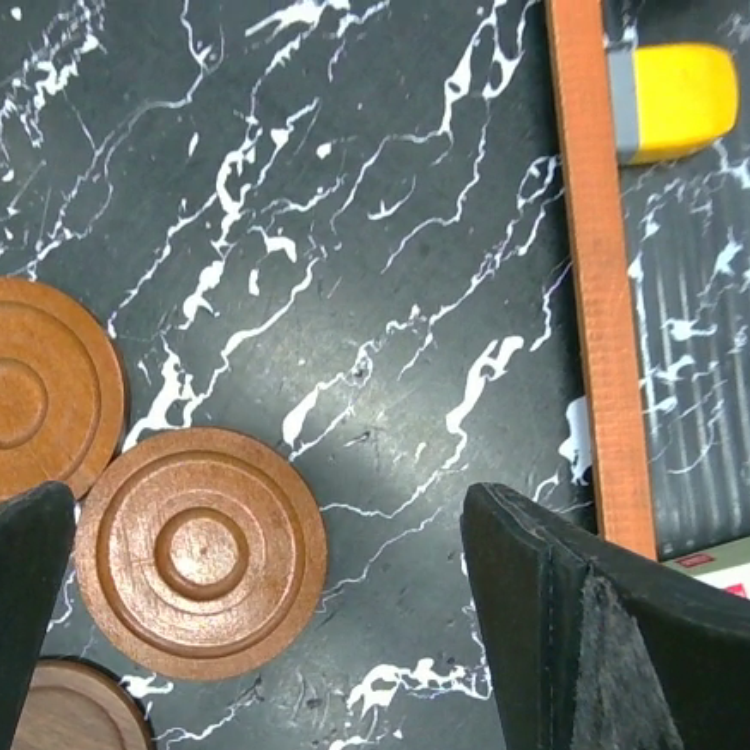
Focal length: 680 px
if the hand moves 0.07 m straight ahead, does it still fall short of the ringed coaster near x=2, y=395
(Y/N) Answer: Y
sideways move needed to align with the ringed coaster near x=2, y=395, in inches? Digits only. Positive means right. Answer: -5
